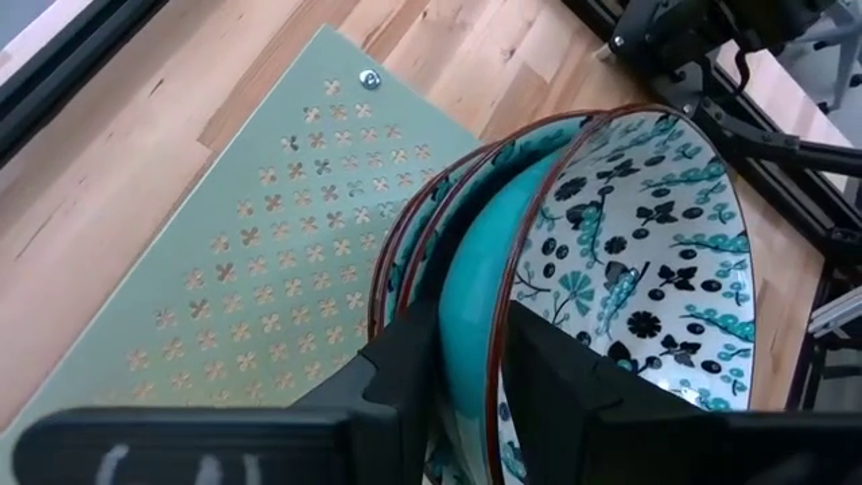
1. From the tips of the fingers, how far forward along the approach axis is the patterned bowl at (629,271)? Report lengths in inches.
1.8 in
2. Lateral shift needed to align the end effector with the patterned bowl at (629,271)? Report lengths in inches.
2.3 in to the right
